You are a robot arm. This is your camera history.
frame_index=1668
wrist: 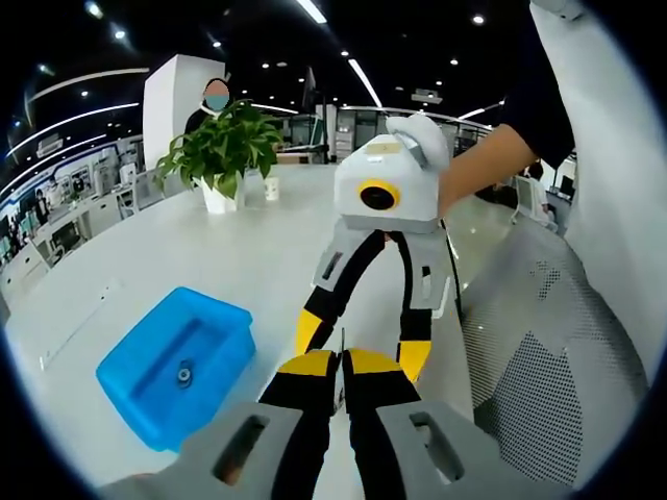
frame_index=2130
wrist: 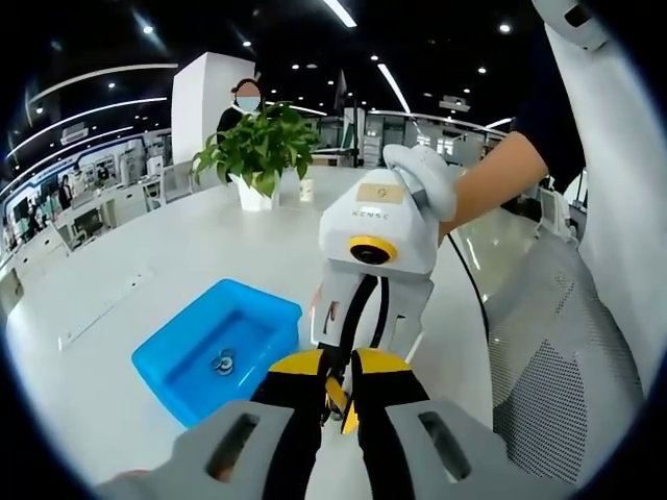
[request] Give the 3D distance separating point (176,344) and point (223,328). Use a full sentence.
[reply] distance from point (176,344) to point (223,328) is roughly 7.1 centimetres
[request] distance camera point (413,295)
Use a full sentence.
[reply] The depth of point (413,295) is 14.7 centimetres.
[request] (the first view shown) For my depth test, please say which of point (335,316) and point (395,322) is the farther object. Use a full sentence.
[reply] Checking point (335,316) against point (395,322), the farther from the camera turns out to be point (395,322).
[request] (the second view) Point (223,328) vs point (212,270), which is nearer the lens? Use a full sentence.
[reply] Of point (223,328) and point (212,270), the lower depth value goes to point (223,328).
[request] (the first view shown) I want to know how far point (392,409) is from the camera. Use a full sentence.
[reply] The camera is separated from point (392,409) by 5.4 centimetres.
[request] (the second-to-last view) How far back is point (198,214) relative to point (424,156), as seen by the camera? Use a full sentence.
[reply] The extra depth of point (198,214) over point (424,156) is 49.1 centimetres.
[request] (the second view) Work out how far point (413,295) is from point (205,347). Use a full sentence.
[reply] In the real scene, point (413,295) and point (205,347) are separated by 23.7 centimetres, point to point.
